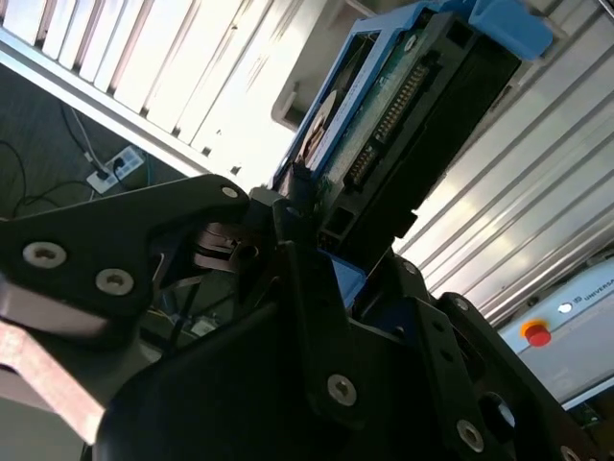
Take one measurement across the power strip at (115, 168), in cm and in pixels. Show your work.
Real span ≈ 8.2 cm
Endpoints: (109, 160), (123, 179)
Apparent span = √((123 − 109)² + (179 − 160)²) = 24 px
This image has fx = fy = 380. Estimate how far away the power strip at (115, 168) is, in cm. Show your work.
Distance from the camera = focal length × real span ÷ apparent span = 380 × 8.2 ÷ 24 = 129.8 cm
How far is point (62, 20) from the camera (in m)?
0.382
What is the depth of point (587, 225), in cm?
47.7
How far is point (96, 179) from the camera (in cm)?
139.4
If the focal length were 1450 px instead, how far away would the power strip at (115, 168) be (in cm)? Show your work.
Distance from the camera = focal length × real span ÷ apparent span = 1450 × 8.2 ÷ 24 = 495.4 cm
